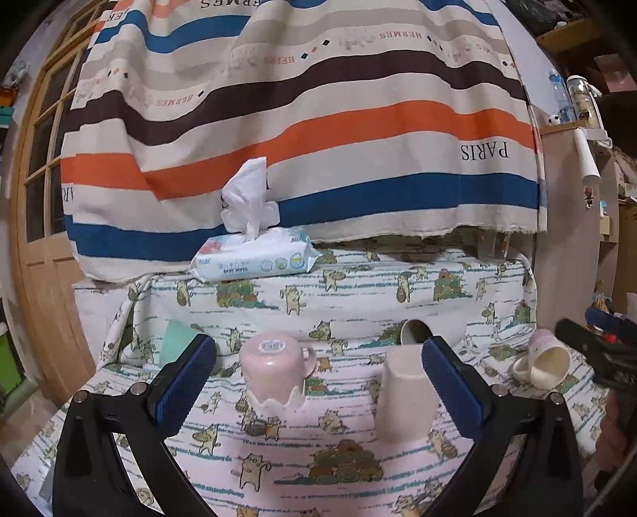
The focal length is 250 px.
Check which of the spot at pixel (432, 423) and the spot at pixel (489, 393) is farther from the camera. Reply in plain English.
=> Seen from the camera, of the spot at pixel (432, 423) and the spot at pixel (489, 393) the further one is the spot at pixel (432, 423).
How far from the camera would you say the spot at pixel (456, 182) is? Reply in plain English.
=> The camera is separated from the spot at pixel (456, 182) by 40 centimeters.
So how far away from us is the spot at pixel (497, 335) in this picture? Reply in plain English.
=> By my estimate, the spot at pixel (497, 335) is 46 centimeters from the camera.
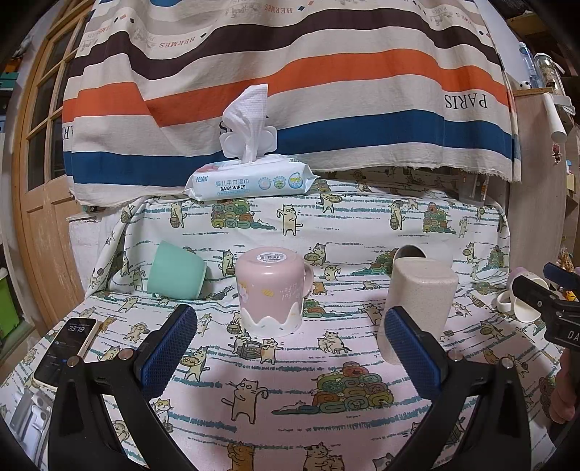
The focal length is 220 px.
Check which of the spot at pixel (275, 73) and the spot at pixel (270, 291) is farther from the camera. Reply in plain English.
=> Seen from the camera, of the spot at pixel (275, 73) and the spot at pixel (270, 291) the further one is the spot at pixel (275, 73).
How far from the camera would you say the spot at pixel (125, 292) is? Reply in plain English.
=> The camera is separated from the spot at pixel (125, 292) by 34 centimeters.
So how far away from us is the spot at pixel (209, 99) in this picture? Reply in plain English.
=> By my estimate, the spot at pixel (209, 99) is 33 centimeters from the camera.
